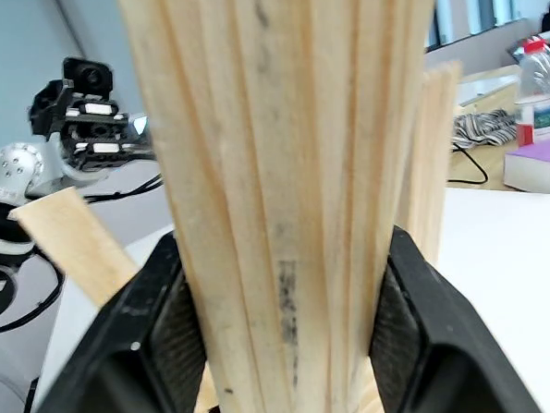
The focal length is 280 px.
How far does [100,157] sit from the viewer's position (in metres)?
0.264

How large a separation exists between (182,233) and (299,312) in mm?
31

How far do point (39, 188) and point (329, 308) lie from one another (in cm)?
33.3

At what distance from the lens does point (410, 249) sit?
0.066 meters

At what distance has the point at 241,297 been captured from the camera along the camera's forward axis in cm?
6.1

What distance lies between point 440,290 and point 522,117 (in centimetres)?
63.5

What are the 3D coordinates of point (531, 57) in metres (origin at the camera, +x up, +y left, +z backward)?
(0.257, -0.443, -0.472)

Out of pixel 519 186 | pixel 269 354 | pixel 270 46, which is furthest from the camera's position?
pixel 519 186

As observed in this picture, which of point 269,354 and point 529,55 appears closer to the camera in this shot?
point 269,354

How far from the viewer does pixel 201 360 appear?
0.225 ft

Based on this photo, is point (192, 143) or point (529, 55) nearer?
point (192, 143)

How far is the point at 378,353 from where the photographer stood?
6.5 centimetres

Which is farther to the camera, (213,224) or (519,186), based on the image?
(519,186)

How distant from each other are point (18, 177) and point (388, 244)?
34.9 centimetres

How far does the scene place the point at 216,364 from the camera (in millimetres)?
71

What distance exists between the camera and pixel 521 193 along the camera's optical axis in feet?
1.450

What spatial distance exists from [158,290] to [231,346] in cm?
2.4

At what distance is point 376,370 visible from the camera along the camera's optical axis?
0.220 ft

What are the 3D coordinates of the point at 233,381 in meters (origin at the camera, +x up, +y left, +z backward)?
(-0.046, 0.011, -0.073)

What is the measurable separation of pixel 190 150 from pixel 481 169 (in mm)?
690

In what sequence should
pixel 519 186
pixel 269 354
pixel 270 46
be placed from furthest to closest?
pixel 519 186 > pixel 269 354 > pixel 270 46

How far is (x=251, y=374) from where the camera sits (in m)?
0.072

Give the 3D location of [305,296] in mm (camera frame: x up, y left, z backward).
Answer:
(-19, -7, -60)
